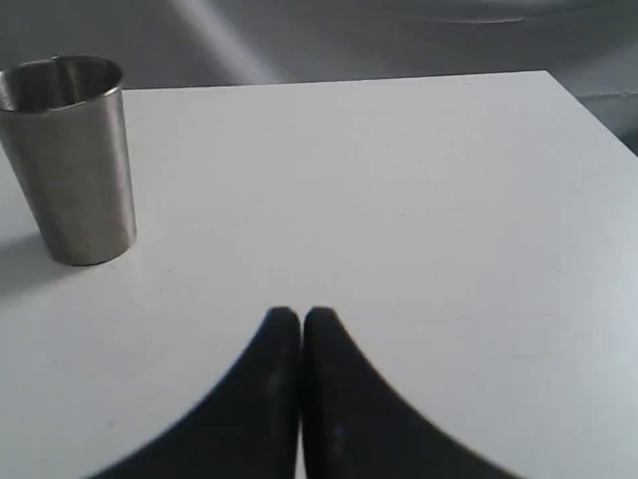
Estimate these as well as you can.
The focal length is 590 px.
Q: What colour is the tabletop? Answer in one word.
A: White
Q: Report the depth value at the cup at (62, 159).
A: 35.1 cm.
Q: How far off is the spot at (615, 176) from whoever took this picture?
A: 52.7 cm.
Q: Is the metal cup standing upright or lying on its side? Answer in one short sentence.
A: The metal cup is standing upright.
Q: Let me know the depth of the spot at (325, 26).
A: 126.7 cm.
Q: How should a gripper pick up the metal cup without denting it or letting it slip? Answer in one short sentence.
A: Grip it by its sides with gentle, steady pressure, since the metal looks smooth and it tapers toward the base.
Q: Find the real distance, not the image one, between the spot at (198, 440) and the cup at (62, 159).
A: 32.2 cm.
